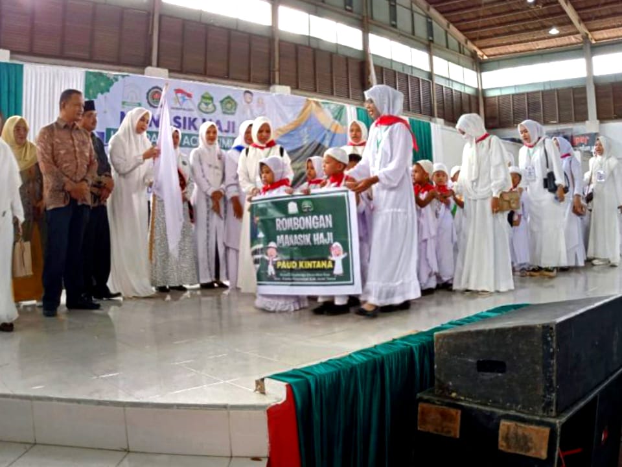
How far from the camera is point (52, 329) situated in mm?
3125

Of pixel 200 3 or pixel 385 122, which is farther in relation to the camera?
pixel 200 3

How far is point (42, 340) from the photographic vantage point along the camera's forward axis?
284 centimetres

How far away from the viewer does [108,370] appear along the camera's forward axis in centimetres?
221

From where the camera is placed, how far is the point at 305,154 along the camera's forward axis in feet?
29.9

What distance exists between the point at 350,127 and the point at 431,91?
37.3 feet

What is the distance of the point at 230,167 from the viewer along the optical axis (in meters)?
5.11

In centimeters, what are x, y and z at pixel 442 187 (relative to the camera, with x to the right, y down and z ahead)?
(133, -47, 511)

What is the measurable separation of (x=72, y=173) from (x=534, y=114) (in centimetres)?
1599

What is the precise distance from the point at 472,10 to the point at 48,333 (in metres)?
15.1

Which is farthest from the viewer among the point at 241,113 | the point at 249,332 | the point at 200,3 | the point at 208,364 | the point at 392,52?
the point at 392,52

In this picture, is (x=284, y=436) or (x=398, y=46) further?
(x=398, y=46)

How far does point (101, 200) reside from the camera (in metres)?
4.19

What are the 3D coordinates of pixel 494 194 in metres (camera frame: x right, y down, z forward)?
(1.55, -0.33, 4.28)

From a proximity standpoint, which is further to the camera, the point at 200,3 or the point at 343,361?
the point at 200,3

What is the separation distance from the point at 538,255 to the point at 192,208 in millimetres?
3893

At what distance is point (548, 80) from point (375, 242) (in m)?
15.5

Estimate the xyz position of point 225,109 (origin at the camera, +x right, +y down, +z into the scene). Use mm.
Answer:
(-1308, -1890, 7699)

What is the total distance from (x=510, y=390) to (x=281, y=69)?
11013mm

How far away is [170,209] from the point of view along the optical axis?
4453 millimetres

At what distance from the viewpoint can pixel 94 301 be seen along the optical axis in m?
4.21

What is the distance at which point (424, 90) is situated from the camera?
14.9 m

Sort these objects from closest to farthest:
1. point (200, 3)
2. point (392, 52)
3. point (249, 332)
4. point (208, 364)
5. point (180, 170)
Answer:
1. point (208, 364)
2. point (249, 332)
3. point (180, 170)
4. point (200, 3)
5. point (392, 52)
